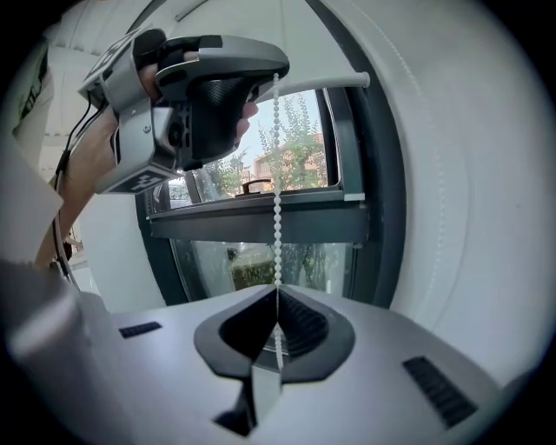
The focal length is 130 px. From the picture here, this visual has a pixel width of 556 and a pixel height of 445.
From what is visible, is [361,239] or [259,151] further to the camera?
[259,151]

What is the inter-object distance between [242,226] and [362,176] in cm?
24.2

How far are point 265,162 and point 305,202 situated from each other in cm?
31.8

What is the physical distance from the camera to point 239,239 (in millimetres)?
282

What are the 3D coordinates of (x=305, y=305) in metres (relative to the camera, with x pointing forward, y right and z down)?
(0.072, 0.016, 0.053)

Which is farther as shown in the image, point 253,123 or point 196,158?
point 253,123

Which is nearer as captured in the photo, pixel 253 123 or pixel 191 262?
pixel 253 123

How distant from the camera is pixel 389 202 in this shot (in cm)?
14.0

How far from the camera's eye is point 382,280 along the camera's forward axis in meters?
0.15

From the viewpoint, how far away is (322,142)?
0.37m

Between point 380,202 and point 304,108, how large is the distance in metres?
0.39

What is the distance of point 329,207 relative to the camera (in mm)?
216

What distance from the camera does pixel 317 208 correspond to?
22.3cm

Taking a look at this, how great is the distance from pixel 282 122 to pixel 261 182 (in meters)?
0.23

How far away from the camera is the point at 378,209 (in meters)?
0.16

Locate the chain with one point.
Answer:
(276,192)

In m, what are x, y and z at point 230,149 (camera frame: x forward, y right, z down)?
(0.120, -0.049, -0.071)

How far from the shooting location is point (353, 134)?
0.559ft
